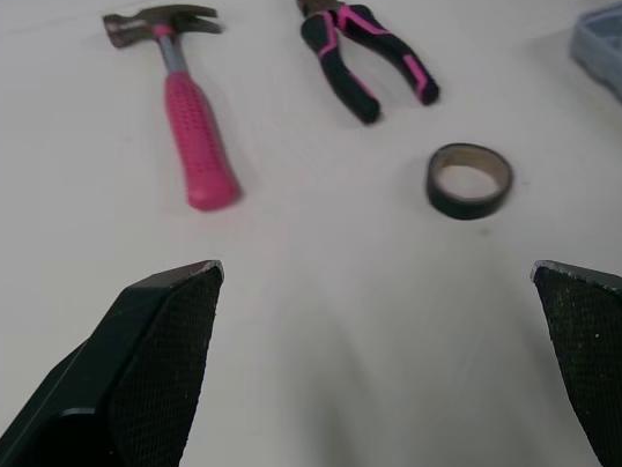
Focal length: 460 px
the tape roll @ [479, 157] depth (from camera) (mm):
231
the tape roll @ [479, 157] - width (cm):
4.0
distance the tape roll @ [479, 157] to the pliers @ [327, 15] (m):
0.148
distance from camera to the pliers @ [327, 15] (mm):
297
